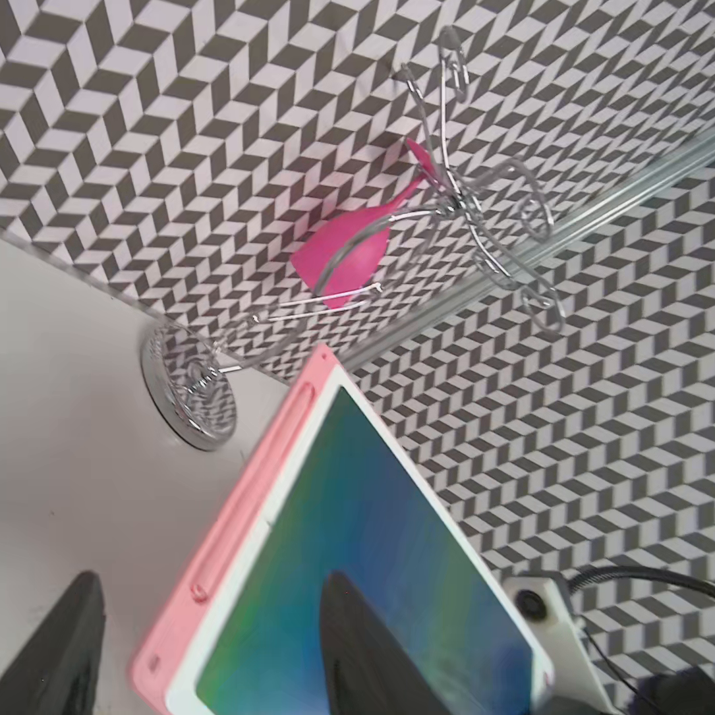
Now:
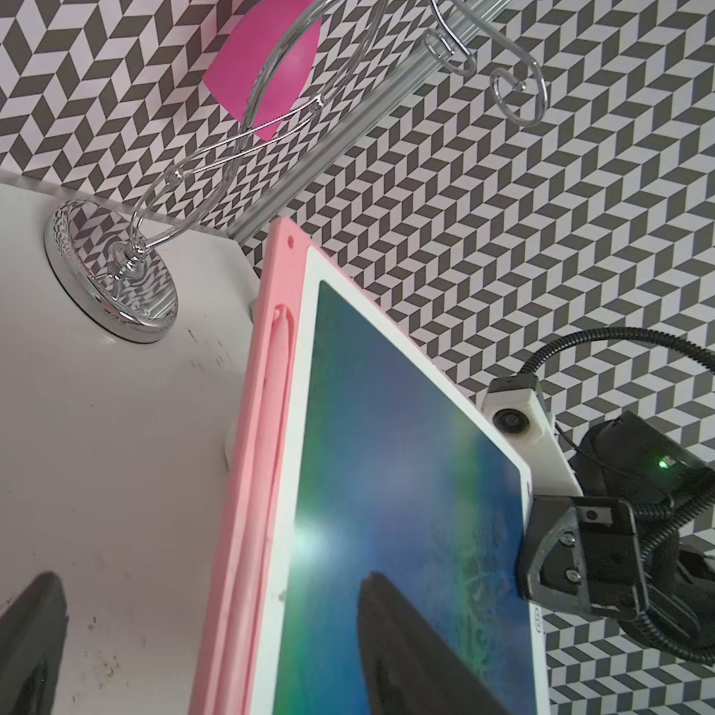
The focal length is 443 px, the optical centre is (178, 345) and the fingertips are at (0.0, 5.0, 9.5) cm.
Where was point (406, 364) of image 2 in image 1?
[416, 492]
